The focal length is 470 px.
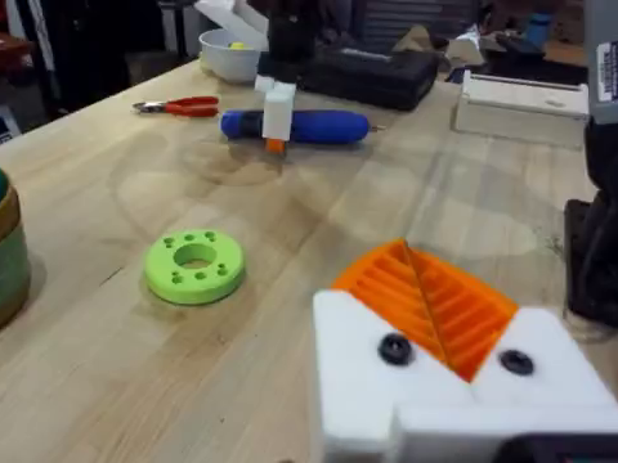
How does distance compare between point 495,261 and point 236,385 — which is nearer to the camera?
point 236,385

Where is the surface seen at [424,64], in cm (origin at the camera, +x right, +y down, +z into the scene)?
(19.4, -28.2, 80.3)

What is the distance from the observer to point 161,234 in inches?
18.76

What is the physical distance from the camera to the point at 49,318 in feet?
1.228

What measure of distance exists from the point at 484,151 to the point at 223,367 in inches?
20.06

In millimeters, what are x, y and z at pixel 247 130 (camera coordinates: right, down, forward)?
(-86, -141, 655)

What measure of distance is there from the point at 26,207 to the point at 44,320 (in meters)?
0.190

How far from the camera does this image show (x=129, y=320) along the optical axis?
37.7 cm

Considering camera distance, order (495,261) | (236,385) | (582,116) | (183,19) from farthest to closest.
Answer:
(183,19), (582,116), (495,261), (236,385)

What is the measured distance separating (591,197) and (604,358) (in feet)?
0.906

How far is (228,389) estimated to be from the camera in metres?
0.331

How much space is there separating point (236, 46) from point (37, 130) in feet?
1.196

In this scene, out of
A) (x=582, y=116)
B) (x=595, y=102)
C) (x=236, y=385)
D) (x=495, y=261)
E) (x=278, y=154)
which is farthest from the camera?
(x=582, y=116)

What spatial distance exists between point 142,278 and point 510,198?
43.2cm

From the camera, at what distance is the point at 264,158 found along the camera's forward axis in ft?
2.058

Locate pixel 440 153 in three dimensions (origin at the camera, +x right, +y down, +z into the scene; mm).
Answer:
(185, -109, 667)

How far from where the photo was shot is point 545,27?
1.577m

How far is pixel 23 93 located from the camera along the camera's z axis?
177.2cm

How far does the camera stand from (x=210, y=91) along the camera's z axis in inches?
32.52

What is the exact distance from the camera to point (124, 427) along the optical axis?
30.2 cm

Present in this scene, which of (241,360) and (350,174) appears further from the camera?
(350,174)

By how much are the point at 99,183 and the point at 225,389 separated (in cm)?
33.7
